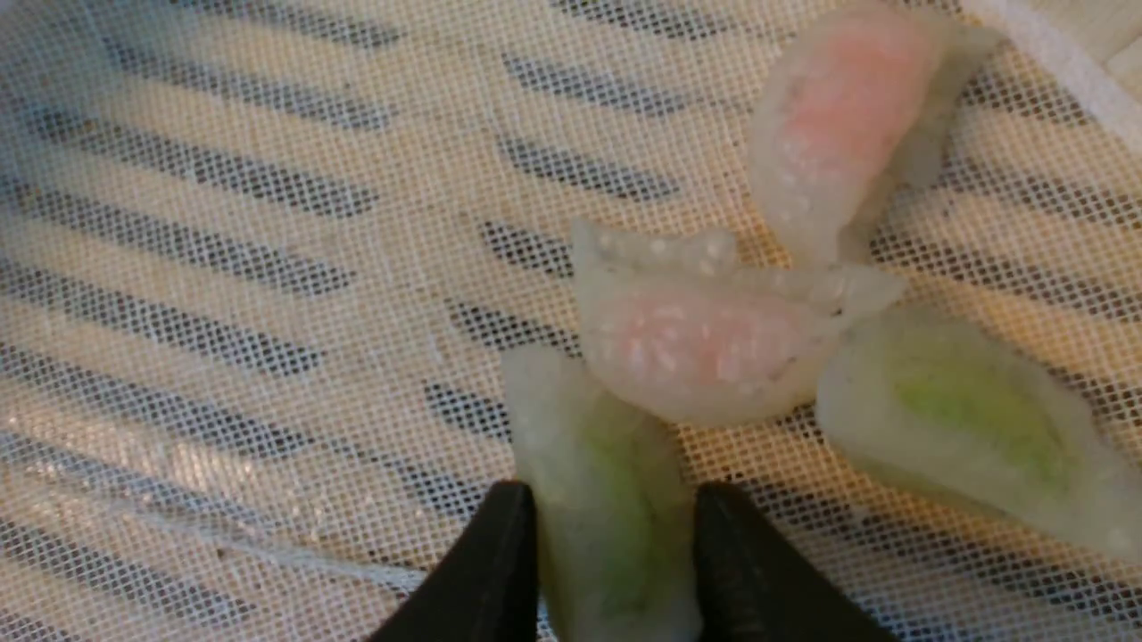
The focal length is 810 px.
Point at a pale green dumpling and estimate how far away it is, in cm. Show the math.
Location: (597, 446)
Edges: (534, 504), (688, 481)
Apparent size = √((688 − 534)² + (504 − 481)²) = 156 px
True size ≈ 2.2 cm
Depth = focal length × true size ÷ apparent size = 810 × 2.2 ÷ 156 = 11.4 cm
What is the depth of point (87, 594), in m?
0.130
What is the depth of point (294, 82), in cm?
13.3
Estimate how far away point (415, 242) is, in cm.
12.7
